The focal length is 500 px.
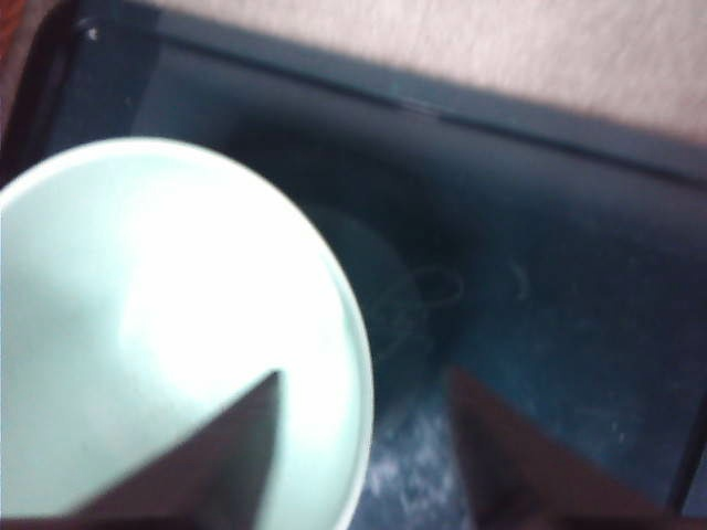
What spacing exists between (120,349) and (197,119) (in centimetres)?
8.5

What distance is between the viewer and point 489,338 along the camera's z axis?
15.8 cm

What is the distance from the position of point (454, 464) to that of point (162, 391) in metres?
0.100

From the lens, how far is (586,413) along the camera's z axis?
0.496ft

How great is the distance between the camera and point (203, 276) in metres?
0.168

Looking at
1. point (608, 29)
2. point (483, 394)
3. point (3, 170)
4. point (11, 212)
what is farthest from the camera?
point (3, 170)

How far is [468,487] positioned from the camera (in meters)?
0.104

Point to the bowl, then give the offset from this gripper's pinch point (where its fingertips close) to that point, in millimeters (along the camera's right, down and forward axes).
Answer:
[166, 331], offset (-68, -6, 49)

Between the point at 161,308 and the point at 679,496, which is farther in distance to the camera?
the point at 161,308

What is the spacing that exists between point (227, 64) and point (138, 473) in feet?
0.480

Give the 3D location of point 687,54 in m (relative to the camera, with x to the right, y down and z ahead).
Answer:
(0.098, -0.063, 0.151)

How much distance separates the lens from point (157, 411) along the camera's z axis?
16.9 cm

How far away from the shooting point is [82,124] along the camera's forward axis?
0.191 meters

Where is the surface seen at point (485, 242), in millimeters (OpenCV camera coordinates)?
(39, -7, 159)

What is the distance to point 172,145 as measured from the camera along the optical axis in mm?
128

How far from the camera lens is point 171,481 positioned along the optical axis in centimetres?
7.5

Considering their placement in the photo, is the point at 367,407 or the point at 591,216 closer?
the point at 367,407

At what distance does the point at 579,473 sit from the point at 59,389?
0.156m
